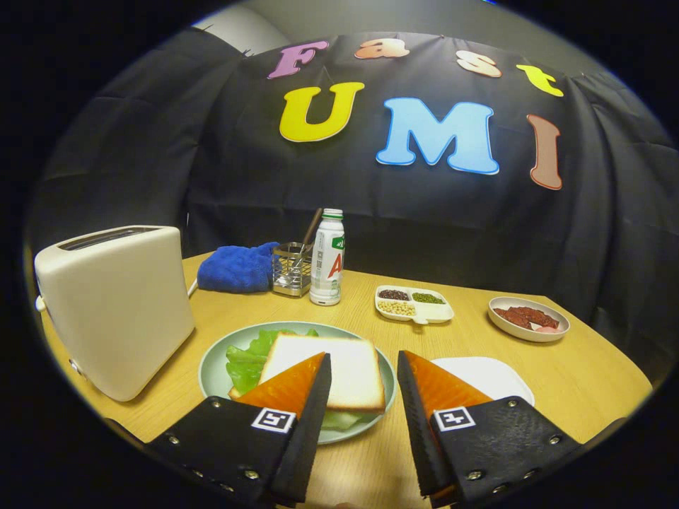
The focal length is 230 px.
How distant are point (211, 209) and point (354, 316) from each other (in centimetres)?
77.3

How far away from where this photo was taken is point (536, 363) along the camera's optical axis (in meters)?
0.216

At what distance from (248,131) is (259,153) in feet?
0.497

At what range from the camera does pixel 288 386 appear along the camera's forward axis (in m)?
0.101

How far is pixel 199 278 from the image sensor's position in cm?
43.7

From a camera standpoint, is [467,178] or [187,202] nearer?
[467,178]

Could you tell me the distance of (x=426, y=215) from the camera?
1.947 ft

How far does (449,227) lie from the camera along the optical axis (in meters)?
0.581

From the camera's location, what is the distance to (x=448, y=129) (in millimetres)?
522

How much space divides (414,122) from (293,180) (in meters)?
0.425

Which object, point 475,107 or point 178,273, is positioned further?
point 475,107

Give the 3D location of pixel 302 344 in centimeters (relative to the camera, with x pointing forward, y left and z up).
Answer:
(20.3, 3.7, -9.7)

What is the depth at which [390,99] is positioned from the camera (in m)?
0.561

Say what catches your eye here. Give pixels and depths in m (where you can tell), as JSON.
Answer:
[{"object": "white bottle", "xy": [327, 259], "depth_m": 0.424}, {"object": "leafy greens", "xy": [247, 360]}, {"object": "pale green plate", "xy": [219, 353], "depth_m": 0.209}, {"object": "white tray", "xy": [500, 375], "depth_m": 0.196}, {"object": "small bowl", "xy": [530, 317], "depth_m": 0.357}, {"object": "wire mesh holder", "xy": [290, 268]}]

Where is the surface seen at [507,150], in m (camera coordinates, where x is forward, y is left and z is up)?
(0.480, -0.476, 0.362)

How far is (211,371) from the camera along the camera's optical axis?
180mm

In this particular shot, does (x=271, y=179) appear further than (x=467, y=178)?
Yes

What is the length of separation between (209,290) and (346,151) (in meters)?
0.563
